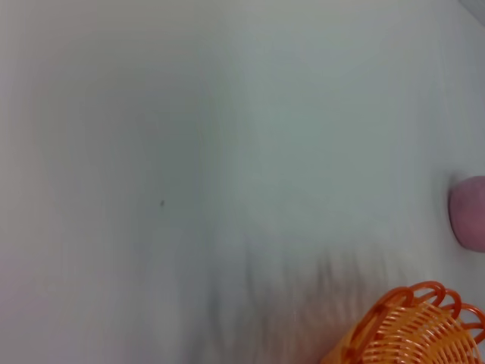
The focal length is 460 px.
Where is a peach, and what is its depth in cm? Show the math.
Pixel: (469, 212)
Edge pixels: (466, 178), (466, 248)
Apparent span = 248 - 178 = 70 px
Physical span ≈ 5.5 cm
Distance from the camera = focal length × physical span / apparent span = 460 × 5.5 / 70 = 36.1 cm
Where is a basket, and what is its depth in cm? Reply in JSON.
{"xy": [413, 325], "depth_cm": 21.9}
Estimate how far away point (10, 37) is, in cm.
15.1
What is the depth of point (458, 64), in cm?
48.2
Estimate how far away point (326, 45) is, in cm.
29.8
